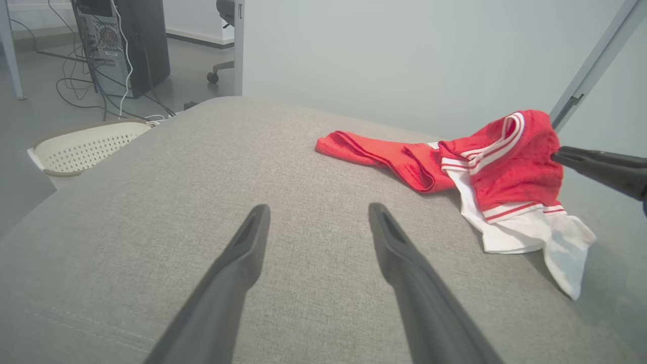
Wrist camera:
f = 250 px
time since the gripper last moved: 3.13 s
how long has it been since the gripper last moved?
it's been 3.13 s since the gripper last moved.
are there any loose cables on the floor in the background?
yes, there are
Does pixel (x=96, y=349) fall at a range of less than 0.098 meters from the camera? Write 1 for yes and 0 for no.
0
Give me the direct distance from the computer tower at (x=121, y=46) to pixel (x=286, y=103).
1.096 meters
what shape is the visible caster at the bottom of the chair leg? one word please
round
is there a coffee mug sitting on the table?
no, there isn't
